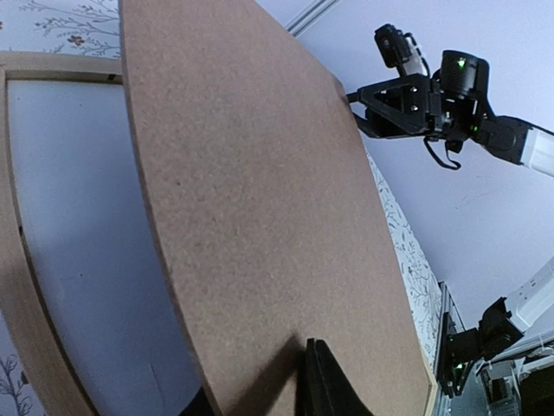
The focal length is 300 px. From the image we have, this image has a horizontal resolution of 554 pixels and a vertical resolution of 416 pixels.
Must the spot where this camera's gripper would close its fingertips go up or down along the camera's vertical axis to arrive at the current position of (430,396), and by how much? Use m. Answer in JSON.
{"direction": "down", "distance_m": 0.188}

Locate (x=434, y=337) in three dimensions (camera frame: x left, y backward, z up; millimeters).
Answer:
(-280, -430, -234)

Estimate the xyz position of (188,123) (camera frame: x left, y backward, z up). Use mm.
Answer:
(24, -79, 23)

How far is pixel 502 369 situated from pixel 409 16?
0.981 metres

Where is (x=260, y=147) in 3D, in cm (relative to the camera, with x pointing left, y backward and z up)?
(0.5, -11.0, 2.1)

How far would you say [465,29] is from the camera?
466 mm

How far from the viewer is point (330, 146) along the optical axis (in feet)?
0.634

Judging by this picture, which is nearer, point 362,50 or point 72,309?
point 72,309

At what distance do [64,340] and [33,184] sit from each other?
73 millimetres

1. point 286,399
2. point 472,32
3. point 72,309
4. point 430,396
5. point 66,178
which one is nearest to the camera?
point 286,399

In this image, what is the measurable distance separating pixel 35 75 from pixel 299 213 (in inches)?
6.70

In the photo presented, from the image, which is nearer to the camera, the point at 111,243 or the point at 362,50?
the point at 111,243

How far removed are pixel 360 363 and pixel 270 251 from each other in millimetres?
86

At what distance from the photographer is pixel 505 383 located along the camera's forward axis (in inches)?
29.97

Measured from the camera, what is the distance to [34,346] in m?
0.077

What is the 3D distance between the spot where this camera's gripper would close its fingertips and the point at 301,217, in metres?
0.055

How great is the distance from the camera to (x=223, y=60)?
107 mm

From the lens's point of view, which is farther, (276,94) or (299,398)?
(276,94)

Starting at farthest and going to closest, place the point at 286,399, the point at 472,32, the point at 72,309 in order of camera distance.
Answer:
the point at 472,32
the point at 72,309
the point at 286,399

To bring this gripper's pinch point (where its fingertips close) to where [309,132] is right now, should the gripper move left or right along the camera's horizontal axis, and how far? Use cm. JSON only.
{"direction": "right", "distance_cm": 2.0}

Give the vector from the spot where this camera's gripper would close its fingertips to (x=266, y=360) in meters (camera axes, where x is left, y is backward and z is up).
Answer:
(0.003, 0.019, 0.008)

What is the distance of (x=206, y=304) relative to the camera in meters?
0.065

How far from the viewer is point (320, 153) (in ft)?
0.559

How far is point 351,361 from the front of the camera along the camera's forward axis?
0.121 m

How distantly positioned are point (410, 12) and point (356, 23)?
0.438 ft

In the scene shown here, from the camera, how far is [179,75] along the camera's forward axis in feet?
0.264

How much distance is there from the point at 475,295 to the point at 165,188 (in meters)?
0.776
